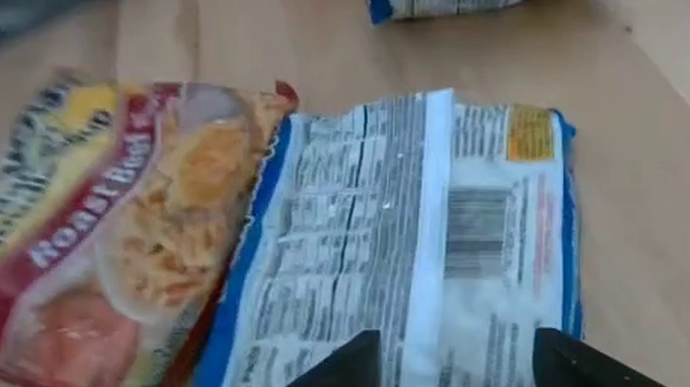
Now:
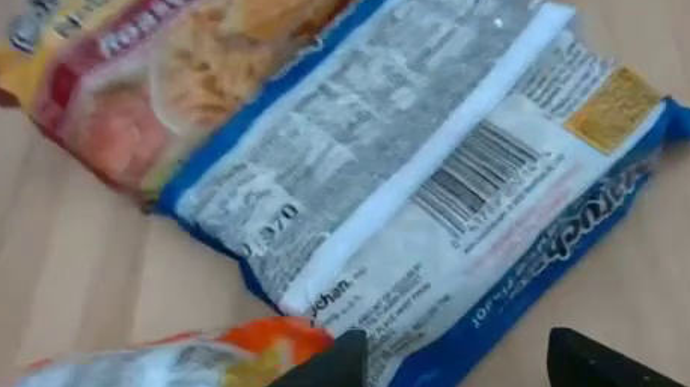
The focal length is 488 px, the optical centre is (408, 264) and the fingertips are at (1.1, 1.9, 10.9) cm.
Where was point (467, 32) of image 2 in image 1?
[378, 139]
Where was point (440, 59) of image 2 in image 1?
[370, 167]
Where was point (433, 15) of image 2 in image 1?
[336, 143]
